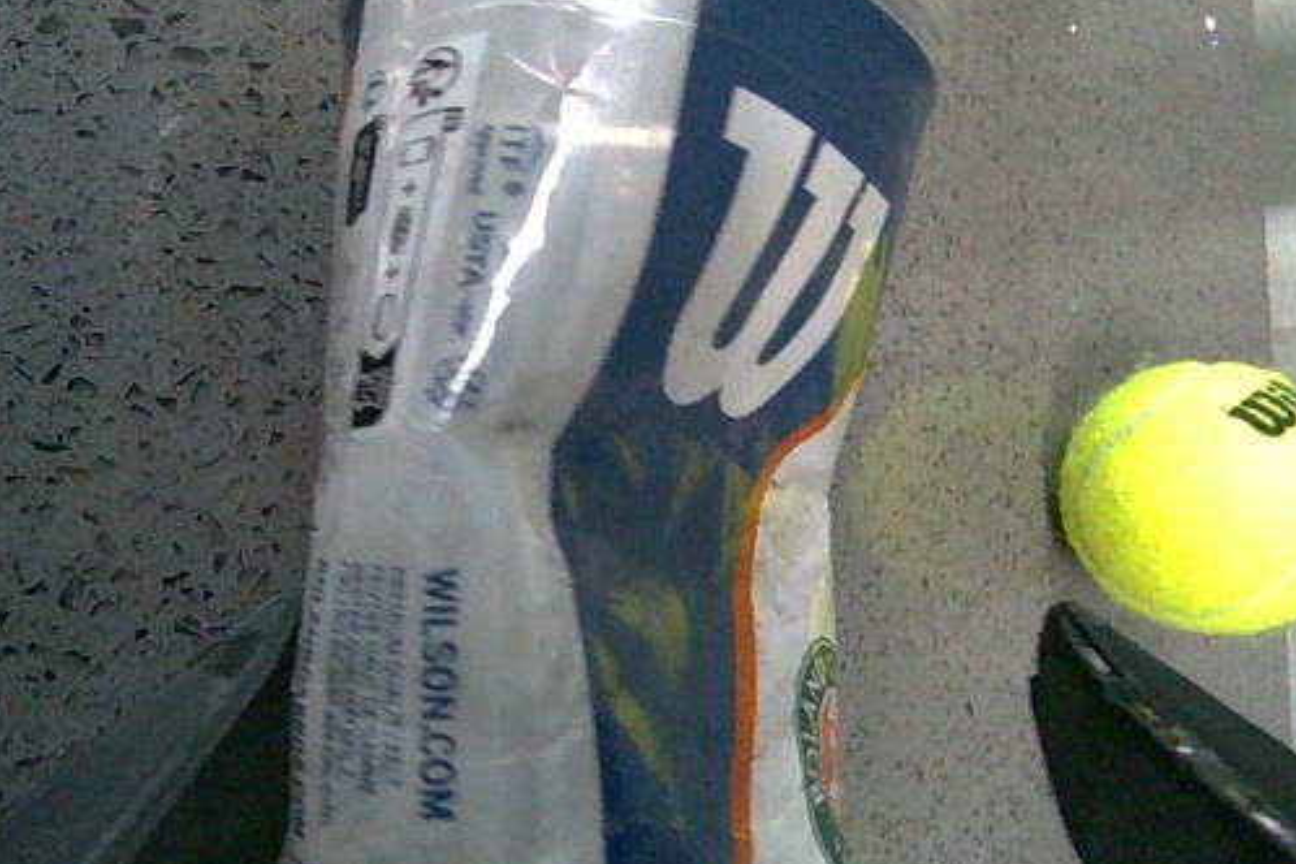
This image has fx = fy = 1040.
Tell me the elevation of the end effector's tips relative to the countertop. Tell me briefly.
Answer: The tool tip's height over the countertop is 0.057 m.
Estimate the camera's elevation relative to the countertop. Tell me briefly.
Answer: The camera is 0.130 m above the countertop.
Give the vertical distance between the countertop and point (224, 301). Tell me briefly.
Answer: Point (224, 301) is 0.000 m above the countertop.
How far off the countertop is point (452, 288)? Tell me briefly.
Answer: Relative to the countertop, the height of point (452, 288) is 0.061 m.
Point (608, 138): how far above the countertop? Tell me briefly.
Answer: Relative to the countertop, the height of point (608, 138) is 0.069 m.
